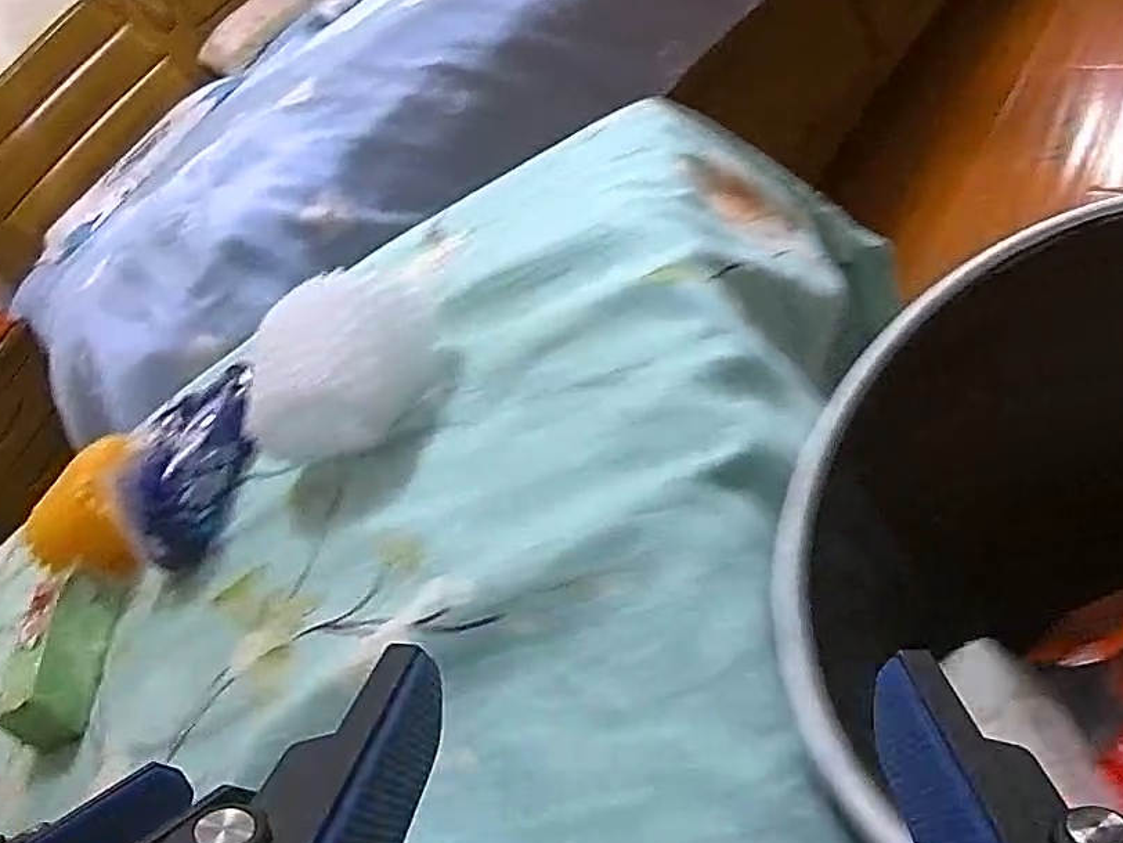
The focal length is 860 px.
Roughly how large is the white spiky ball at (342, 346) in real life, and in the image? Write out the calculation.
Physical size ~ 6.4 cm
Edges: (342, 272), (342, 456)
Size in pixels = 456 - 272 = 184 px
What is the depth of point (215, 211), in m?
0.591
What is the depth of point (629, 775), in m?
0.160
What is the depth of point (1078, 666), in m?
0.235
